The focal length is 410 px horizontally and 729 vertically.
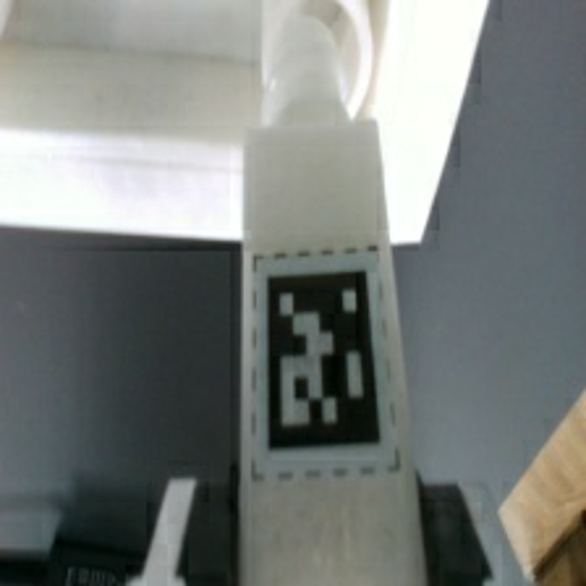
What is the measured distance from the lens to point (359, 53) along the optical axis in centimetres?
12.6

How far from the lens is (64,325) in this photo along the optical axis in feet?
0.775

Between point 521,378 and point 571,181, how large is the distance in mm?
101

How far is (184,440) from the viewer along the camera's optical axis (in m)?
0.304

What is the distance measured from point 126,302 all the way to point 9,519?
9.52 inches

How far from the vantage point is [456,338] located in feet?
0.814

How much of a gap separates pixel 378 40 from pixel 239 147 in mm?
48

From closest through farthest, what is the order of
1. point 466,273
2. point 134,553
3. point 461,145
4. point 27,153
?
point 27,153
point 461,145
point 466,273
point 134,553

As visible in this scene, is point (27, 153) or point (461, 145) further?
point (461, 145)

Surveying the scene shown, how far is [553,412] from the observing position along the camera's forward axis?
0.293 m

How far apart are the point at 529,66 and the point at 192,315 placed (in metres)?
0.176

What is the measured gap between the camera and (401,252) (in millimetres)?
211

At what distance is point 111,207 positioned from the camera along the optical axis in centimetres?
15.0

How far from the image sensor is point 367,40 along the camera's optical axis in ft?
0.408

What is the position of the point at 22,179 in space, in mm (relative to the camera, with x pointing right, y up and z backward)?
(-95, 21, -143)

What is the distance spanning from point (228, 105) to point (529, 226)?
0.502 ft

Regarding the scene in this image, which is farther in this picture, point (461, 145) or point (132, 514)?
point (132, 514)

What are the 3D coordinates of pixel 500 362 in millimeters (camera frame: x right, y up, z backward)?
(129, -26, -262)

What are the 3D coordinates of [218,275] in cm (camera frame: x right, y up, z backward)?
(-4.2, 0.4, -21.9)

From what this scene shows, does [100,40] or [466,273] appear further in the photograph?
[466,273]

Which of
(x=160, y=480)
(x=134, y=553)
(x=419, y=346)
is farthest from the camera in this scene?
(x=134, y=553)

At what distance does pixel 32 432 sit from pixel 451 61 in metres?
0.303

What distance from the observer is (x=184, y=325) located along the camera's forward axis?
23.8 cm
